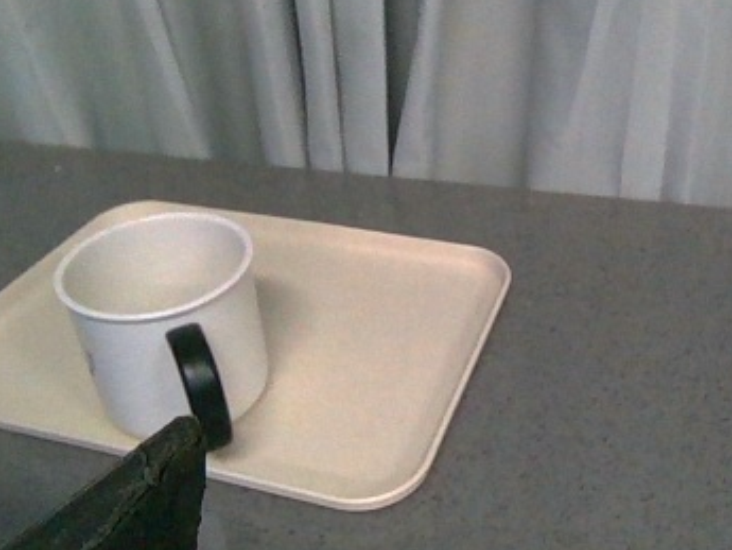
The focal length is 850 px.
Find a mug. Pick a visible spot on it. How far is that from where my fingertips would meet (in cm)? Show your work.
Where the fingertips would meet: at (552, 446), depth: about 10.0 cm
Mug: at (158, 287), depth: about 46.4 cm
Ahead = object depth - fingertip depth = 46.4 - 10.0 = 36.4 cm
Right of the fingertips: about -18.9 cm
Down from the fingertips: about -0.5 cm
Straight-line distance = sqrt(ahead^2 + right^2 + down^2) = sqrt(36.4^2 + (-18.9)^2 + (-0.5)^2) = 41.0 cm
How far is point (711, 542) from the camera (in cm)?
37.8
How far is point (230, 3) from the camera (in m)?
0.644
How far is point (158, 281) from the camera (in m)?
0.464
